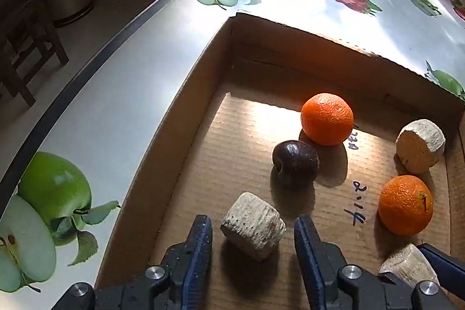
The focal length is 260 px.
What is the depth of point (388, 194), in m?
0.132
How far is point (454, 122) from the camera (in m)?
0.174
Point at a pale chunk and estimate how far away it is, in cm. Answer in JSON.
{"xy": [405, 263], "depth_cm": 10.8}
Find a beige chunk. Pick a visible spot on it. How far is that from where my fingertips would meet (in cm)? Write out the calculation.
Where the fingertips would meet: pixel (253, 221), depth ≈ 13.1 cm
Beige chunk: pixel (251, 224), depth ≈ 10.7 cm
Forward = object depth - fingertip depth = 10.7 - 13.1 = -2.4 cm
Right of the fingertips ≈ -0.1 cm
Down from the fingertips ≈ -0.5 cm
Total distance = √(forward² + right² + down²) = √((-2.4)² + (-0.1)² + (-0.5)²) = 2.5 cm
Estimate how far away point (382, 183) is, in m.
0.155
